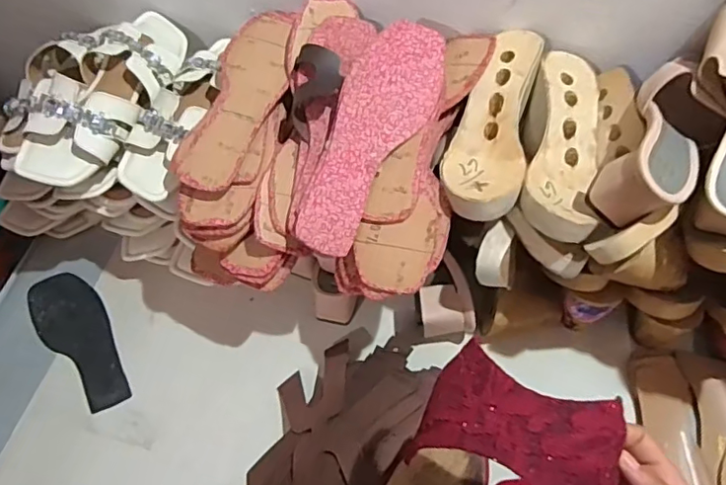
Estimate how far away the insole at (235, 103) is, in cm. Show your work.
Opposite edges: (283, 11), (198, 191)
True span ~ 21.0 cm
Span in pixels = sqrt((283 - 198)**2 + (191 - 11)**2) = 199 px
Focal length ~ 560 px
Distance from the camera = focal length * true span / span in pixels = 560 * 21.0 / 199 = 59.1 cm
